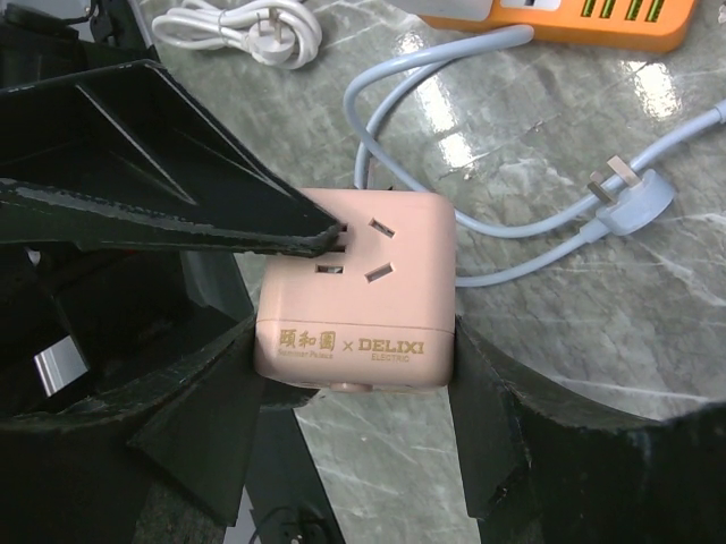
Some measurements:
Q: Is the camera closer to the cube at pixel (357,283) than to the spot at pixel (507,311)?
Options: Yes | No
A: Yes
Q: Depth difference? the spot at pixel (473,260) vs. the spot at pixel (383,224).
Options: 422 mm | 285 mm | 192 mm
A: 192 mm
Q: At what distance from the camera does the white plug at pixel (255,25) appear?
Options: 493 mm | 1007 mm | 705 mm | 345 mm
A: 345 mm
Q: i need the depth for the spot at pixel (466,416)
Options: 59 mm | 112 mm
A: 112 mm
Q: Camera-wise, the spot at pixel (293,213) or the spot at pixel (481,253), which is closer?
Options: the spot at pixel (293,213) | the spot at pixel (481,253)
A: the spot at pixel (293,213)
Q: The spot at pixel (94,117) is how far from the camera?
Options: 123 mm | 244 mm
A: 123 mm
